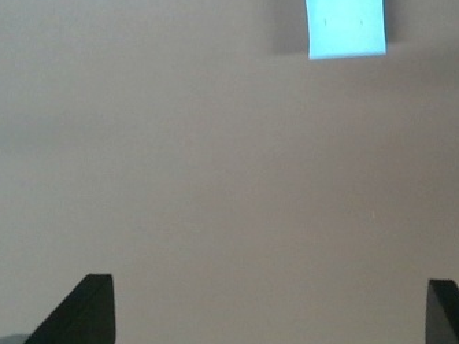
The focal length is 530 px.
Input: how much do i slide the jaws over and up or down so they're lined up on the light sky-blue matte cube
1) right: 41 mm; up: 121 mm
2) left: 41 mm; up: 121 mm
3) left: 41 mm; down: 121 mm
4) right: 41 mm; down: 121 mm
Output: 1) right: 41 mm; up: 121 mm
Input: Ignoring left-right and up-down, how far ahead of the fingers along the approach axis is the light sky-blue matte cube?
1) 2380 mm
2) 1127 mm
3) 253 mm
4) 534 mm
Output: 3) 253 mm
